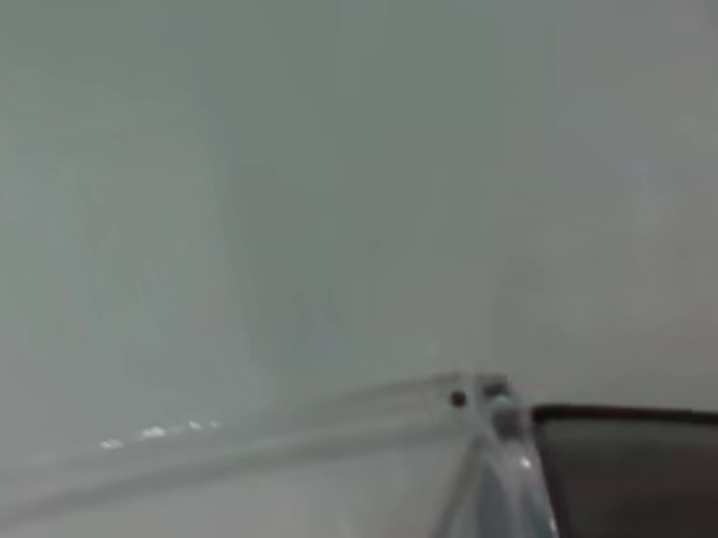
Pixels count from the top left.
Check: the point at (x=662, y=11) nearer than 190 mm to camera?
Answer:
No.
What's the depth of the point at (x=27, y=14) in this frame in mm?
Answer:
Approximately 279 mm.
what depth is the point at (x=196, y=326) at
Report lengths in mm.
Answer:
Approximately 263 mm.
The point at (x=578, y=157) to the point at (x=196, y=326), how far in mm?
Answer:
Approximately 76 mm.
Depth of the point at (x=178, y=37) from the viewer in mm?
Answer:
Approximately 282 mm.
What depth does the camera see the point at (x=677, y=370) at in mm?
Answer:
Approximately 271 mm.
